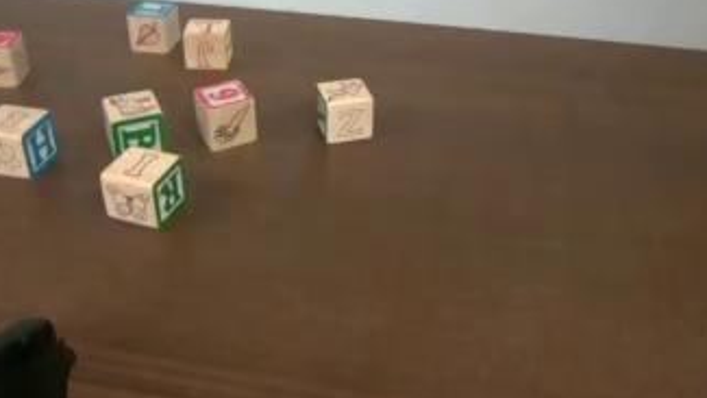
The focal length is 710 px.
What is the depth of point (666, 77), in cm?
56.3
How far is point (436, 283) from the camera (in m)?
0.349
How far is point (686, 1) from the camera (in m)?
0.594
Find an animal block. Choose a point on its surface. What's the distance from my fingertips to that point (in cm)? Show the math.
Where the fingertips would meet: pixel (396, 359), depth ≈ 9.5 cm
Animal block: pixel (222, 101), depth ≈ 43.2 cm
Ahead = object depth − fingertip depth = 43.2 − 9.5 = 33.7 cm
Right of the fingertips ≈ -10.7 cm
Down from the fingertips ≈ -3.4 cm
Straight-line distance = √(ahead² + right² + down²) = √(33.7² + (-10.7)² + (-3.4)²) = 35.5 cm
